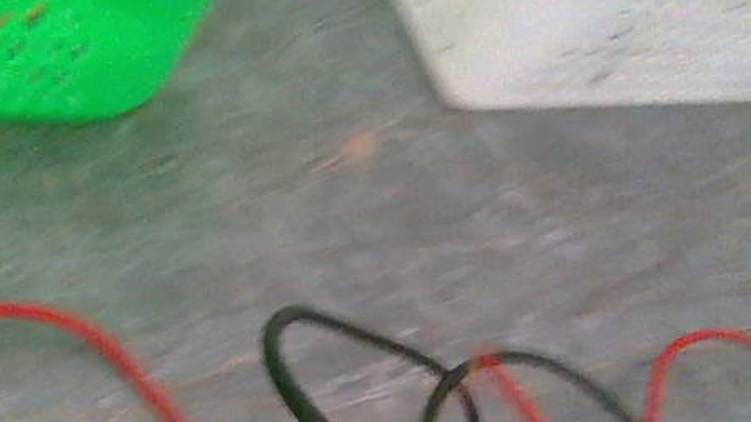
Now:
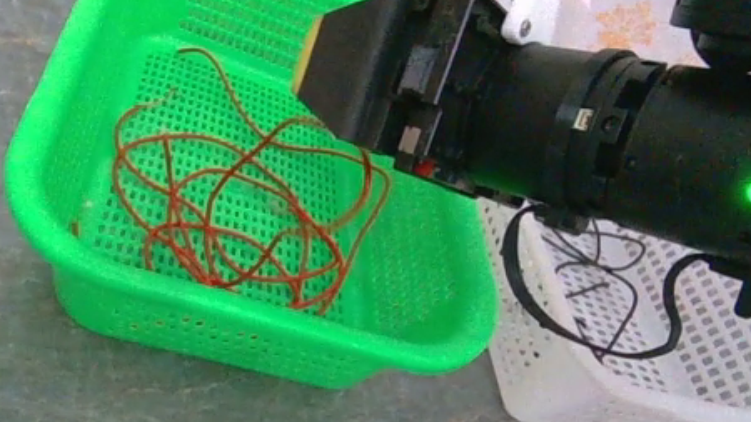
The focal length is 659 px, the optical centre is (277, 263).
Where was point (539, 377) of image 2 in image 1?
[492, 2]
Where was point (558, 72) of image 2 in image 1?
moved
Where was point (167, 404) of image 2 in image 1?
out of view
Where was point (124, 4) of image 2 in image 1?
out of view
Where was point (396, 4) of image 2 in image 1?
out of view
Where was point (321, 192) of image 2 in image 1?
out of view
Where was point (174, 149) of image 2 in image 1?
out of view
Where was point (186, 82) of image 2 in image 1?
out of view
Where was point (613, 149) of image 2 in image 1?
out of view
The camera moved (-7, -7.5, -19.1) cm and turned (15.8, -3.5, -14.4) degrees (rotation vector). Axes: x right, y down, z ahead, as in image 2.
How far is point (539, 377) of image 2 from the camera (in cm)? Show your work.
In image 1: (492, 2)
Lens distortion: small
Without the rotation = (492, 2) rotated by (-15.8, 3.5, 14.4) degrees = (558, 254)
Disparity in y = 254 - 377 = -123 px
Pixels from centre = 254 - 263 = -9 px
Depth = (focal length * move down - pixels from centre * move ahead) / disparity = (659 * (-7.5) - (-9) * (-19.1)) / (-123) = (-4942.5 - 171.9) / (-123) = -5114.4 / (-123) = 41.6 cm
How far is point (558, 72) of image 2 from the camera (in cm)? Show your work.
In image 1: it moved, so can't triangulate
Depth: about 22.5 cm
